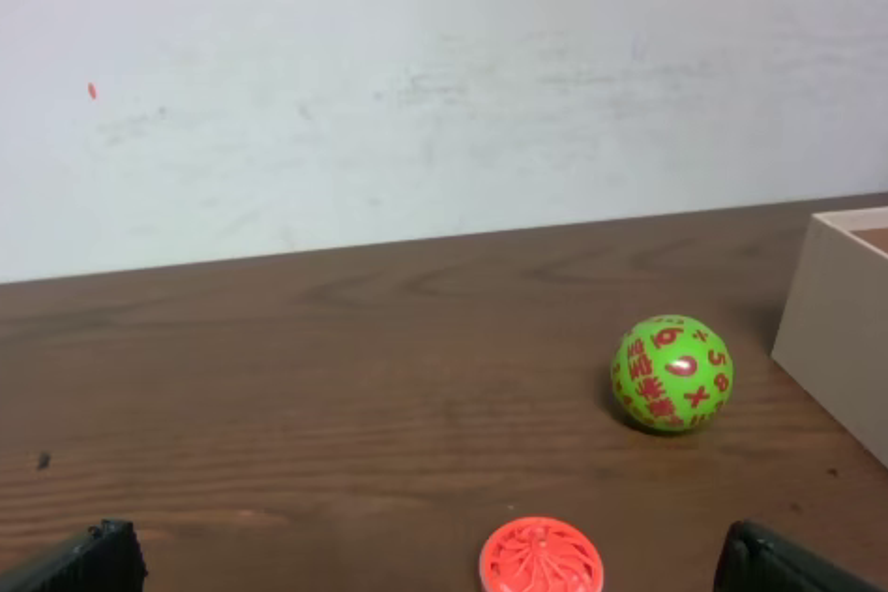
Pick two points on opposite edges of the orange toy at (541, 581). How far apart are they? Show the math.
Real size ≈ 5.0 cm
Endpoints: (482, 581), (602, 581)
Size in the image = 602 - 482 = 120 px
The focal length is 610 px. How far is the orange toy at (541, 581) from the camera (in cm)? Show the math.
Distance from the camera = focal length × real size / size in the image = 610 × 5.0 / 120 = 25.4 cm
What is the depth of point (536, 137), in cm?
56.3
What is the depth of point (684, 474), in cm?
32.9
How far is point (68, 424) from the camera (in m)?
0.400
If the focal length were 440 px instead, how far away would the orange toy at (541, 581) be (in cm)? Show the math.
Distance from the camera = focal length × real size / size in the image = 440 × 5.0 / 120 = 18.3 cm
